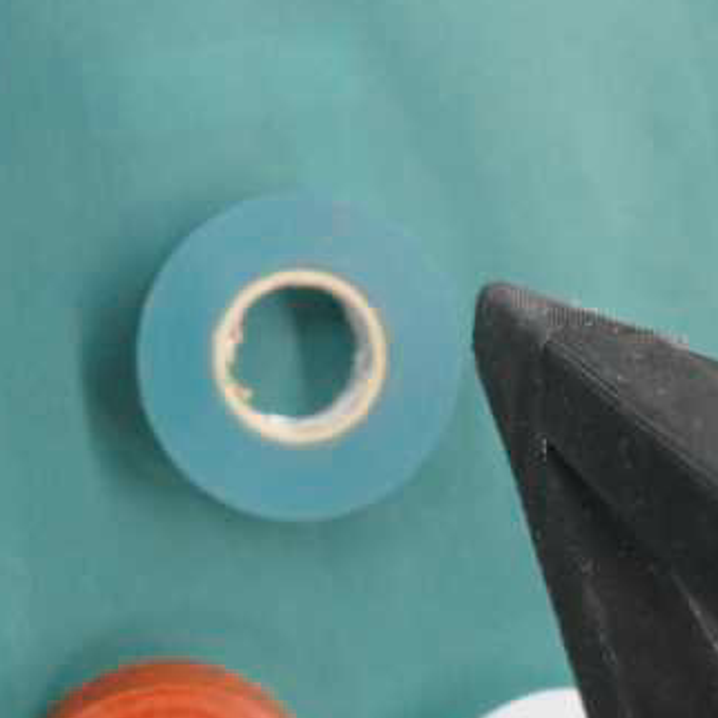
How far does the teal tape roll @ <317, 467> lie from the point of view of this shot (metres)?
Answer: ~0.311 metres
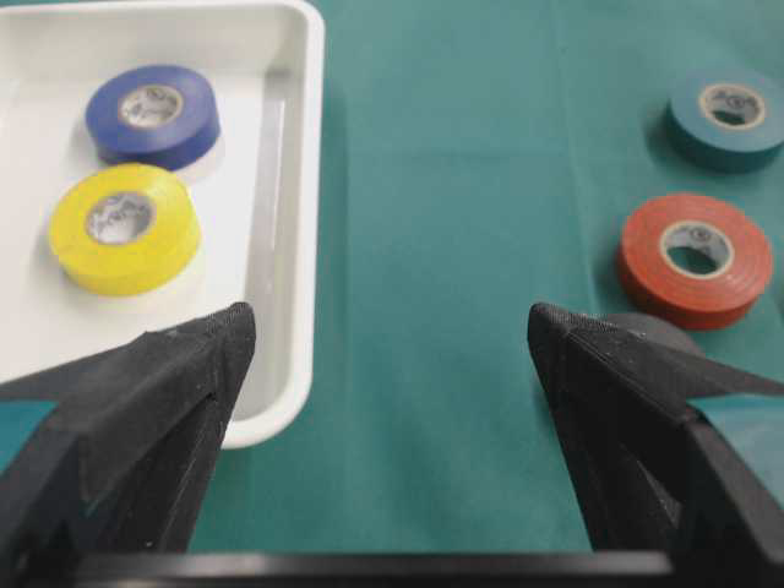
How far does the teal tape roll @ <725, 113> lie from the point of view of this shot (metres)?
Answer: ~0.467 metres
